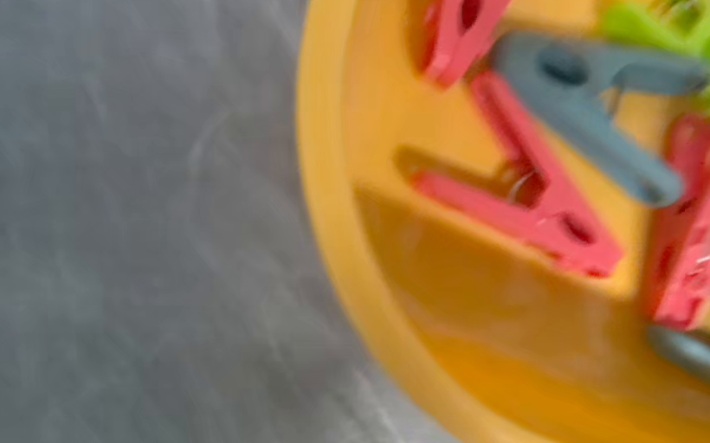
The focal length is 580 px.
the surface at (x=283, y=118) depth (from camera) - 5.7 in.
the surface at (x=429, y=375) depth (from camera) - 3.0 in.
the surface at (x=598, y=38) depth (from camera) - 6.1 in.
the surface at (x=504, y=160) depth (from camera) - 5.8 in.
the surface at (x=568, y=182) depth (from camera) - 5.5 in.
the surface at (x=440, y=376) depth (from camera) - 3.0 in.
measured distance the surface at (x=504, y=160) to the surface at (x=429, y=375) - 3.4 in.
